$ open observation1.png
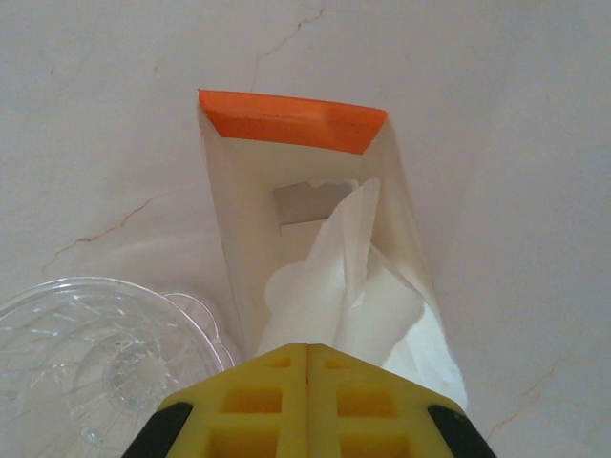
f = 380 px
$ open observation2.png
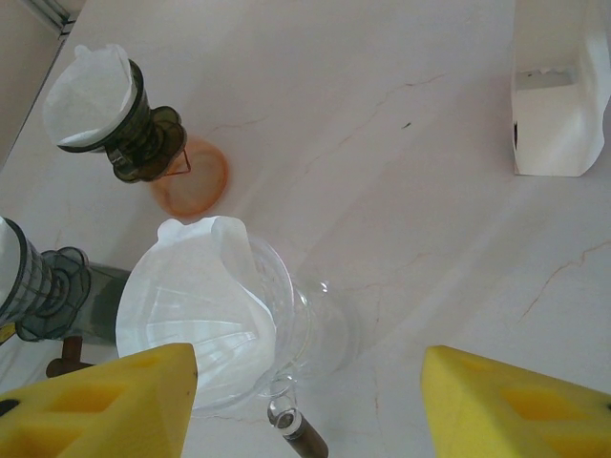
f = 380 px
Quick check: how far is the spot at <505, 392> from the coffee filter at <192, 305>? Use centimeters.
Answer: I get 18.1 cm.
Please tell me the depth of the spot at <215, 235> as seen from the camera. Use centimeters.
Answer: Around 21.5 cm.
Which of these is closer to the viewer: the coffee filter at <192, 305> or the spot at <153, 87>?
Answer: The closer one is the coffee filter at <192, 305>.
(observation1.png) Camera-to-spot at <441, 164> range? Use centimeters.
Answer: I'd say 24.1 cm.
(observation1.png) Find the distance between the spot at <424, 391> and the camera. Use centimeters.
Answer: It's roughly 6.8 cm from the lens.
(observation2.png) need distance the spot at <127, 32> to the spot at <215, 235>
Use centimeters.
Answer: Best guess: 62.8 cm.
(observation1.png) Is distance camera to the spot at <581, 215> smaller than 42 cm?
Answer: Yes.
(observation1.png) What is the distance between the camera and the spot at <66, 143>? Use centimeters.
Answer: Depth: 22.0 cm.
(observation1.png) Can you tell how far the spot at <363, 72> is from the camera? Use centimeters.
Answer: It's roughly 24.3 cm from the lens.
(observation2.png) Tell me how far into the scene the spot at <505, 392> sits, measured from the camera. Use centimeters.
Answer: Its depth is about 7.0 cm.
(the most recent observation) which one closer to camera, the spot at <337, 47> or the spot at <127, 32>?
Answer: That would be the spot at <337, 47>.
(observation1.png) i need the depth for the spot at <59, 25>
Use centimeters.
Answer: Looks like 22.7 cm.
